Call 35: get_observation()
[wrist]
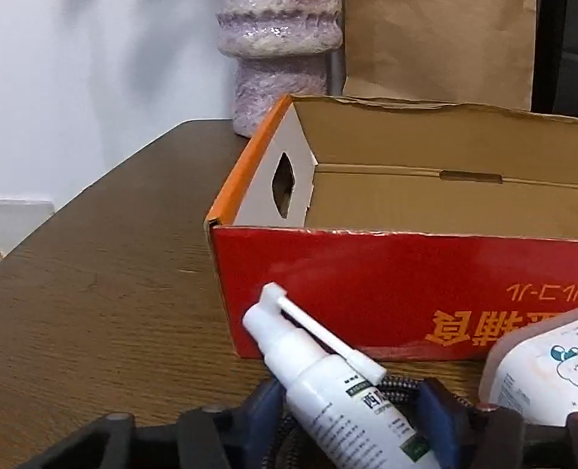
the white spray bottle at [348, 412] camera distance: 13.1 cm
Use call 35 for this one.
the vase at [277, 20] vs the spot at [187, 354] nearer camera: the spot at [187, 354]
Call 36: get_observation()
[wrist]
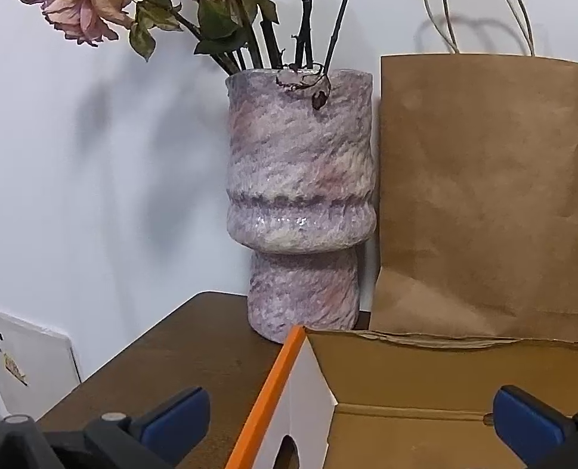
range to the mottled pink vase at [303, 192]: 33.9 cm
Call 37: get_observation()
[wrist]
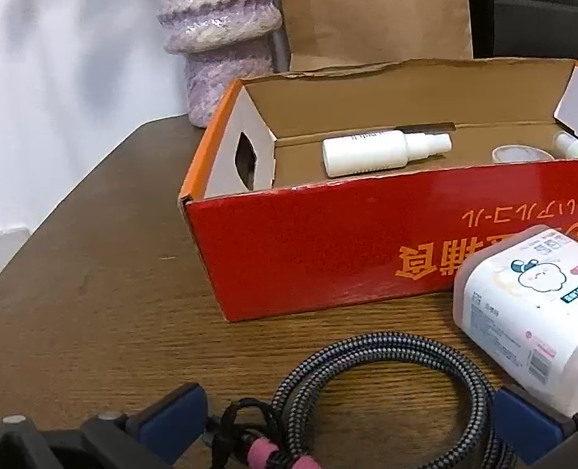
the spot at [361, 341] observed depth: 17.7 cm
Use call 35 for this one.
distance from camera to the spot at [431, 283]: 16.4 cm
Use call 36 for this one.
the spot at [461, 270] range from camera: 36.1 cm
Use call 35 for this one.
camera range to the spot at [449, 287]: 16.5 cm
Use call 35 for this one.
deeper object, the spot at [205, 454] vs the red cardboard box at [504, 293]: the red cardboard box at [504, 293]
